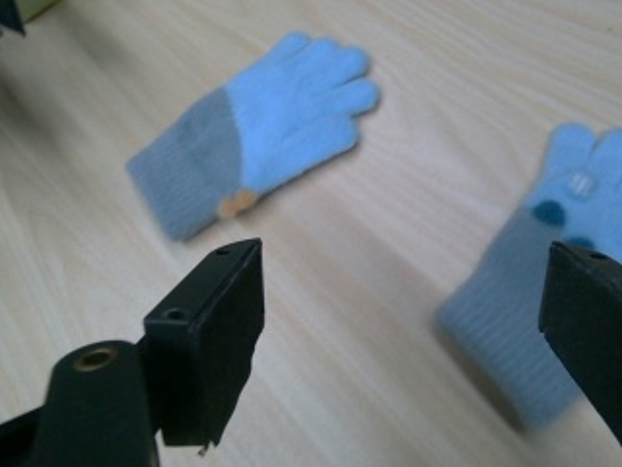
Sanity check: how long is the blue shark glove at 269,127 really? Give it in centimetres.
I'd guess 13cm.
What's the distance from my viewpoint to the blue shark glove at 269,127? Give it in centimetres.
The camera is 21cm from the blue shark glove at 269,127.
